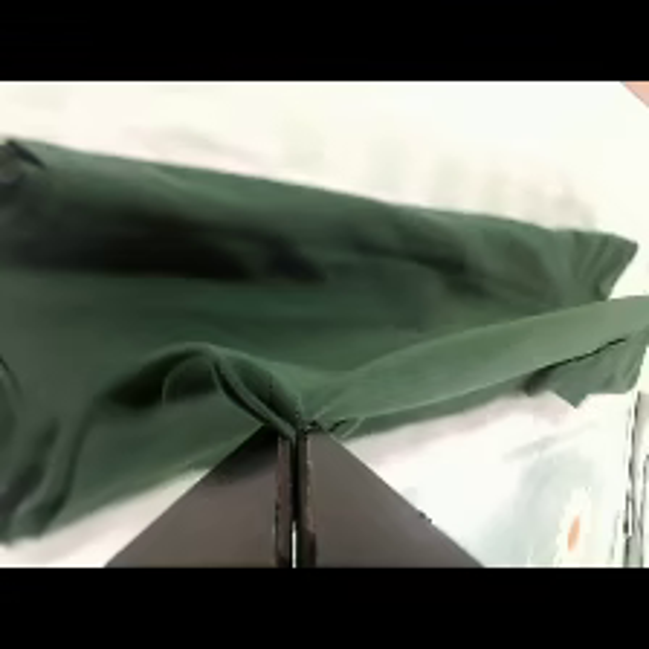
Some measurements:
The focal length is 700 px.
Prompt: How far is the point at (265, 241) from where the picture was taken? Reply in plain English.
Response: Seen from the camera, the point at (265, 241) lies at a depth of 0.346 m.

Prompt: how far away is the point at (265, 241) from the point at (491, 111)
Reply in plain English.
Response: distance from the point at (491, 111) to the point at (265, 241) is roughly 0.265 m

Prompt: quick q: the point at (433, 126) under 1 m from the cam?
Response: Yep

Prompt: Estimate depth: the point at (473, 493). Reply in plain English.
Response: The scene depth at the point at (473, 493) is 0.577 m.

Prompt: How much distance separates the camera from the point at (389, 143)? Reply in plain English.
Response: The point at (389, 143) sits 0.423 m from the camera.

